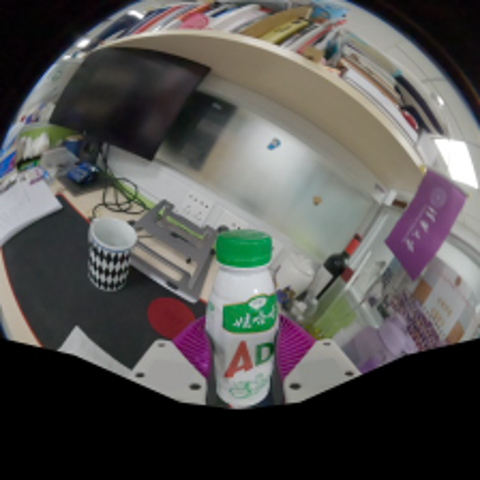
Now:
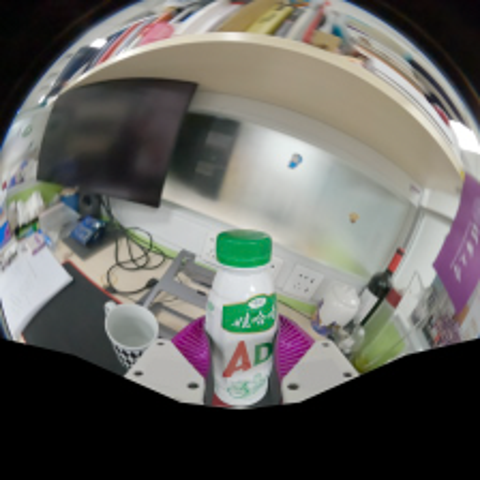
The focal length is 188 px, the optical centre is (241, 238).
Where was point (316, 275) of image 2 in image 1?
[276, 244]
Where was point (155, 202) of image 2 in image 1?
[150, 157]
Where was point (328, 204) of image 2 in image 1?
[296, 185]
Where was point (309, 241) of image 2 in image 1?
[275, 213]
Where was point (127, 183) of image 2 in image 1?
[130, 136]
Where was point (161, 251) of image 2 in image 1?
[143, 203]
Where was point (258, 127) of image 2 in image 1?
[250, 113]
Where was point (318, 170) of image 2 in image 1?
[292, 155]
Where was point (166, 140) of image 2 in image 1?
[172, 107]
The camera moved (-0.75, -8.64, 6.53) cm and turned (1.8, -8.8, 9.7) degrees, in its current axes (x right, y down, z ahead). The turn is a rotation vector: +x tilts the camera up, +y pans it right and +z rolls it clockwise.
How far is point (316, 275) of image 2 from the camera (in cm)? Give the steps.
In image 1: (276, 244)
Lens distortion: too large to triangulate
Estimated depth ≈ 44.3 cm
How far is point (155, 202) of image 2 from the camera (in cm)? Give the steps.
In image 1: (150, 157)
Lens distortion: too large to triangulate
Estimated depth ≈ 42.4 cm
